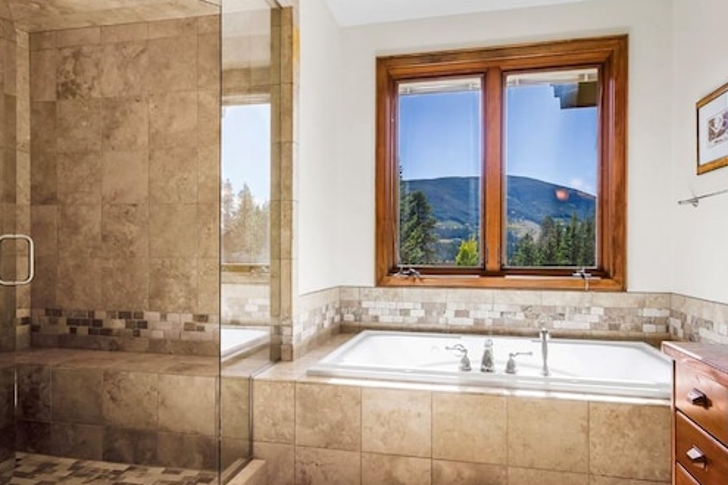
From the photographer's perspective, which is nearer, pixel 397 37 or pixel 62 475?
pixel 62 475

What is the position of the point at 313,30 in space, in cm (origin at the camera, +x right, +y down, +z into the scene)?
(-30, -126, 282)

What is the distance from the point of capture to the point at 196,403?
7.28 ft

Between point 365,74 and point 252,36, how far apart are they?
3.53 feet

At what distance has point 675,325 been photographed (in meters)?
2.70

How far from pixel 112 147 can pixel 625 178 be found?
3.11 m

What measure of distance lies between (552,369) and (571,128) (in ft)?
5.12

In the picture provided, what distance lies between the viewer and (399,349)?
292 centimetres

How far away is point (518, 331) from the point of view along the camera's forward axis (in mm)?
2933

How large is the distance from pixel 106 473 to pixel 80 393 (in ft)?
1.50

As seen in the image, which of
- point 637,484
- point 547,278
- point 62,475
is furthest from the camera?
point 547,278

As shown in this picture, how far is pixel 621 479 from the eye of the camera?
5.85 feet

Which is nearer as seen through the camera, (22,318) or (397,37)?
(22,318)

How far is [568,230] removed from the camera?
119 inches

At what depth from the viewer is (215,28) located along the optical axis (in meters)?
2.44

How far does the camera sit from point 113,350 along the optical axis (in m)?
2.70

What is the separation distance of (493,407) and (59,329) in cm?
245

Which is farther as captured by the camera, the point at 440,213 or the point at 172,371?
the point at 440,213

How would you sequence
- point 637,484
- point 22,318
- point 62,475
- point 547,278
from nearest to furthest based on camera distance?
point 637,484, point 62,475, point 22,318, point 547,278

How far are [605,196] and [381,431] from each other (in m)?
2.08

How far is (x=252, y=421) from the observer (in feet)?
7.01

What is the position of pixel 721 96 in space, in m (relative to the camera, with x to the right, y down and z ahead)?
(1.70, -0.69, 2.21)

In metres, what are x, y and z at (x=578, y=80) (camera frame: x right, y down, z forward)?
(1.40, -1.06, 3.05)
